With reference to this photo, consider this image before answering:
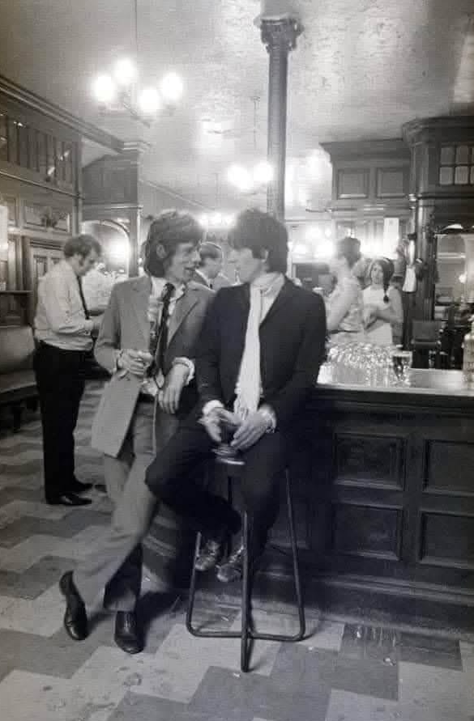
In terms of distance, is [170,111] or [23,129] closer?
[170,111]

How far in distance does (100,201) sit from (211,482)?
30.5 feet

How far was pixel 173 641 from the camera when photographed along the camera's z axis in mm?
2816

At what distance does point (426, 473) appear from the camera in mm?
2988

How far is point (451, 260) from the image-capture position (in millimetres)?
17831

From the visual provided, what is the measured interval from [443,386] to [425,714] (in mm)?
1389

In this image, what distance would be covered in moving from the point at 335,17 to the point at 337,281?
2536 mm

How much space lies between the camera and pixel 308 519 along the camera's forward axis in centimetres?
312

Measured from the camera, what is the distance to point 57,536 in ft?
13.1

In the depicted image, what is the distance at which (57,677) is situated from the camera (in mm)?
2540

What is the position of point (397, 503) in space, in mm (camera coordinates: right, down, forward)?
(725, 648, 3026)

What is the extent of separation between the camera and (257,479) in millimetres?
2596

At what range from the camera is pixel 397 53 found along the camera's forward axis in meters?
6.42

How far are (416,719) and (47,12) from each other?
575 cm

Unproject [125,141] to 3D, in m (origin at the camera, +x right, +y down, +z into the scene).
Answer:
(-1.77, -3.47, 10.51)

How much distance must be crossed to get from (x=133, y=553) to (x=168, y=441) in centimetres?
51

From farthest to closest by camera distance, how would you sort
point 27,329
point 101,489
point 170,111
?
point 27,329
point 170,111
point 101,489

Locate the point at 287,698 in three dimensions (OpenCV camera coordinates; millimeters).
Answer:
(183, 1231, 2437)

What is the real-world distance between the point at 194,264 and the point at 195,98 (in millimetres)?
5942

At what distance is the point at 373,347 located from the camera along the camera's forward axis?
3346mm

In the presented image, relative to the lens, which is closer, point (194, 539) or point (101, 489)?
point (194, 539)

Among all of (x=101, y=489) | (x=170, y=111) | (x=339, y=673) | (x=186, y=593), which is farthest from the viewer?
(x=170, y=111)

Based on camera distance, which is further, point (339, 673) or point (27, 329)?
point (27, 329)
